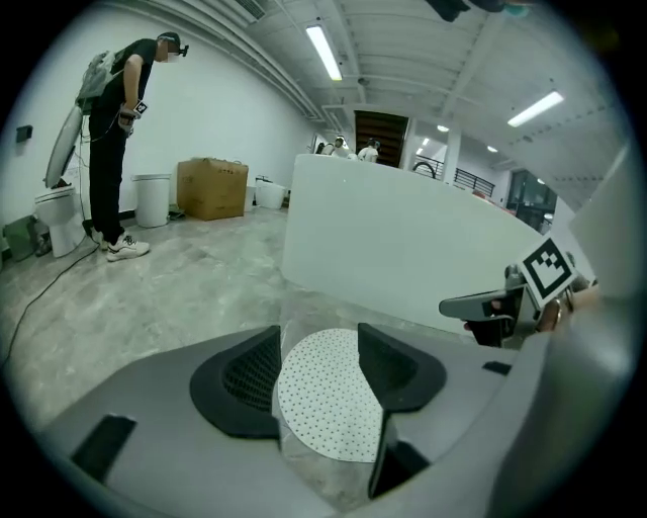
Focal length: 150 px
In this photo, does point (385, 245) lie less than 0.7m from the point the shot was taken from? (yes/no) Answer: Yes.
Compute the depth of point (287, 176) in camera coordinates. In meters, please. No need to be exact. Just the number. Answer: 3.60
